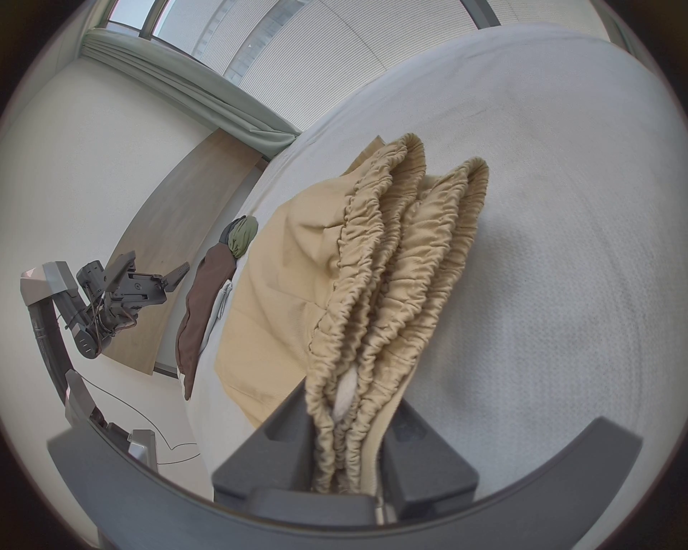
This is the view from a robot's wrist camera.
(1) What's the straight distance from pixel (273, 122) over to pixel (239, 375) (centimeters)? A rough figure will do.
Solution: 136
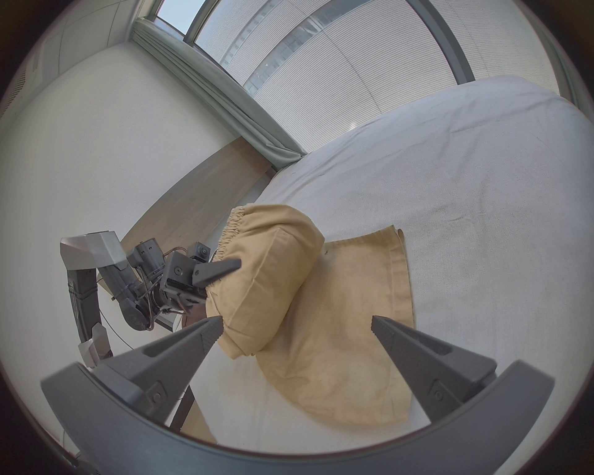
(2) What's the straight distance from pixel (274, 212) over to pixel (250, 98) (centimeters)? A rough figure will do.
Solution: 128
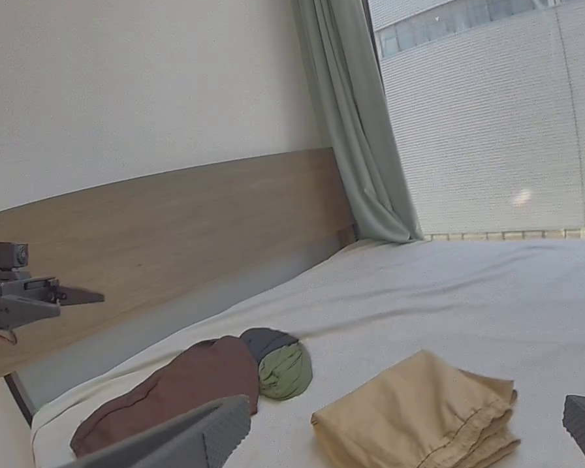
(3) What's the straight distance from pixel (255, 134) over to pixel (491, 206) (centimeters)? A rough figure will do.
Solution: 102
